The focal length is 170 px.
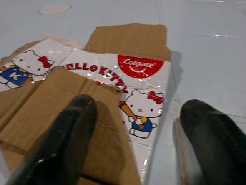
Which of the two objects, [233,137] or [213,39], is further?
[213,39]

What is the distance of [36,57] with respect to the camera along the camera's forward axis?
0.445ft

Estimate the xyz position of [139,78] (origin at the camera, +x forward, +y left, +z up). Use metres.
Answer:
(0.123, -0.012, 0.010)

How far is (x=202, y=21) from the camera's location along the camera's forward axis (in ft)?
0.643

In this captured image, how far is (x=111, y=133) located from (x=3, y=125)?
61 millimetres

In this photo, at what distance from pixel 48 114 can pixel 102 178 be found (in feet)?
0.163

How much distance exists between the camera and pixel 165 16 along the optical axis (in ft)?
0.695

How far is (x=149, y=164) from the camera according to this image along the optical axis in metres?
0.088

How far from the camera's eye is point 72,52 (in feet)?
0.480

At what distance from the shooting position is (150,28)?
0.161m

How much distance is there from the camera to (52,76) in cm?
12.6

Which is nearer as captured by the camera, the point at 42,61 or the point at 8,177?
the point at 8,177

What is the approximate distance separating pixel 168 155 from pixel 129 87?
5.1 cm

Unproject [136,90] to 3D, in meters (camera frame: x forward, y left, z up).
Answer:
(0.119, -0.010, 0.002)

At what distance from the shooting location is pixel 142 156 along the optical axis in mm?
89

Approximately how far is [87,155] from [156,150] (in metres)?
0.038
